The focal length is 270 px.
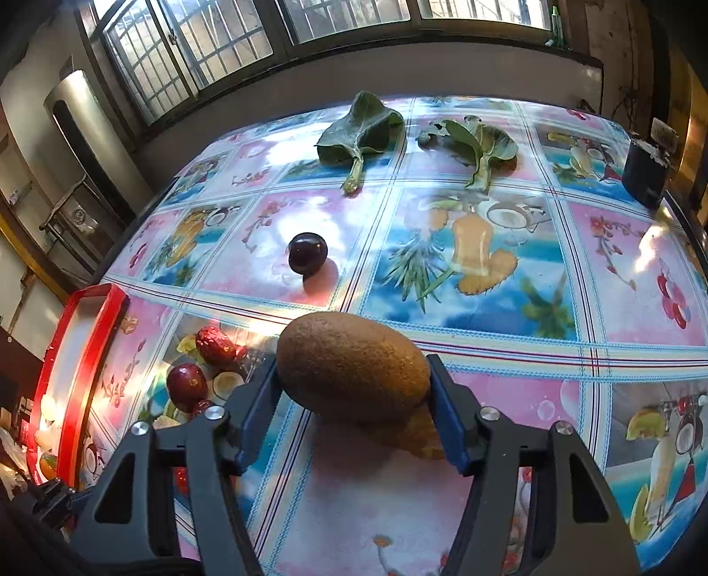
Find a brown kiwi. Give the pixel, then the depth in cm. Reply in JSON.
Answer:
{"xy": [350, 367], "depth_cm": 9.2}

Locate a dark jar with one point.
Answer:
(646,172)

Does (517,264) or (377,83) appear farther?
(377,83)

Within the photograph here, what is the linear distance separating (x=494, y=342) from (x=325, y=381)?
0.084 meters

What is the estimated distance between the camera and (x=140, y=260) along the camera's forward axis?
0.281 m

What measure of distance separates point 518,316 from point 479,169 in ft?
0.439

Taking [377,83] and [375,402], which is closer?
[375,402]

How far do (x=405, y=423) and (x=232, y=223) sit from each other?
0.236 metres

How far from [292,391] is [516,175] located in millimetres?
235

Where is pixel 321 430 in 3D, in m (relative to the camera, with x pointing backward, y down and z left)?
(-0.115, 0.065, 0.014)

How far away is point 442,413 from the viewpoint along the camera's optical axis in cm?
8.5

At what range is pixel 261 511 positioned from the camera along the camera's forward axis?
94 mm

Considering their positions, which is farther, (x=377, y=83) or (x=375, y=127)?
(x=377, y=83)

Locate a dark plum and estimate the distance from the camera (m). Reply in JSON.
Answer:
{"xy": [307, 254], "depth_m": 0.162}

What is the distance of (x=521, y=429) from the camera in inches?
2.68

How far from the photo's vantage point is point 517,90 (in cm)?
66.2

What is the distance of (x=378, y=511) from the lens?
8.7 cm

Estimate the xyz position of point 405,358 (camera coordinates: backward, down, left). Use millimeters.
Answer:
(-96, 24, -20)

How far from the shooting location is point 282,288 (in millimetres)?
174

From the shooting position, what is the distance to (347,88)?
870 millimetres
